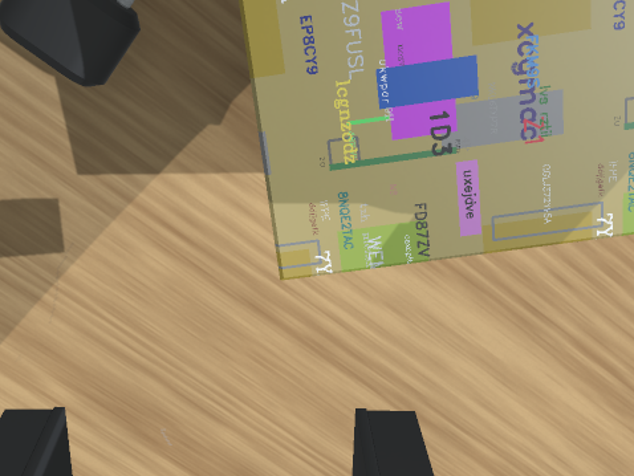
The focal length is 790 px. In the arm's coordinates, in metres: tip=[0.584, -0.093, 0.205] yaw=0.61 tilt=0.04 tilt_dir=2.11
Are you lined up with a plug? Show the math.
Plug: pixel (72, 13)
Going straight down, the gripper lands at: (240, 218)
Offset right in the picture ≈ -0.042 m
Offset up in the picture ≈ 0.064 m
Picture right, in the arm's axes = (cos(yaw), sin(yaw)) = (cos(0.61), sin(0.61)) = (0.820, 0.573)
Picture up, in the arm's axes = (-sin(yaw), cos(yaw)) = (-0.573, 0.820)
Move = offset right × picture right + offset up × picture up = -0.042 × (0.820, 0.573) + 0.064 × (-0.573, 0.820) = (-0.071, 0.028) m
New position = tip + move = (0.584, -0.093) + (-0.071, 0.028) = (0.513, -0.065) m
Distance to move = √((-0.071)² + 0.028²) = 0.076 m
Lined up (within 0.02 m)? 0.076 ≥ 0.02, so no
